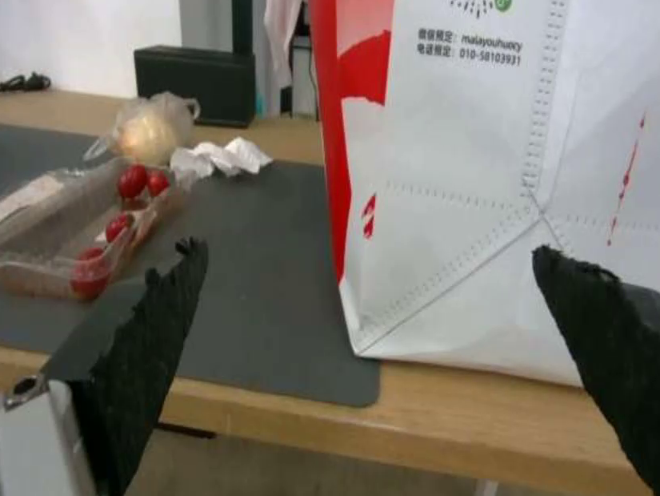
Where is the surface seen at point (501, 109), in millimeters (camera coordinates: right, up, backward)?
(98, 60, -222)

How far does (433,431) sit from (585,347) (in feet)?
0.55

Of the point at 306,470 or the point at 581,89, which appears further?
the point at 306,470

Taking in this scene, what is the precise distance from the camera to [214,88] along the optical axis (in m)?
0.73

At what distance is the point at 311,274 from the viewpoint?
359 millimetres

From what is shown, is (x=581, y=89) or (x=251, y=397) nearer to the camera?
(x=581, y=89)

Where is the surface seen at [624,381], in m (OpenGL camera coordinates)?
(0.065, -0.022, -0.084)

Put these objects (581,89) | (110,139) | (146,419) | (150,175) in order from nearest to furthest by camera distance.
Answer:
(146,419)
(581,89)
(150,175)
(110,139)

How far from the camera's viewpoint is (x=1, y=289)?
0.976 ft

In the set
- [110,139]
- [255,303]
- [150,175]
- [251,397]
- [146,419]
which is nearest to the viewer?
[146,419]

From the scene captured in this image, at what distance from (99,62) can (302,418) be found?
2.985ft

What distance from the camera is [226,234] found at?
1.310ft

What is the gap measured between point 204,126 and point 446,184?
60.9 centimetres

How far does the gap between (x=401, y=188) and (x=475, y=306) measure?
0.08 metres

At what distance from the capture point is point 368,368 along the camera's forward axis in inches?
10.89

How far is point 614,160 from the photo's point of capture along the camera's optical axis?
220 mm

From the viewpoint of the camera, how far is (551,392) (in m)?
0.28

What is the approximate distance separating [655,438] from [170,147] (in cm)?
55.7

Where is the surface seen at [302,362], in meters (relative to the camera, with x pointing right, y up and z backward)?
(-0.019, -0.060, -0.274)

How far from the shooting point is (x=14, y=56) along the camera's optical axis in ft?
3.02

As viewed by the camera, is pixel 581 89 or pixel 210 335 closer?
pixel 581 89

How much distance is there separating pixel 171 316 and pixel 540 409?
0.857ft

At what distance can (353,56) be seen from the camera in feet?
0.81
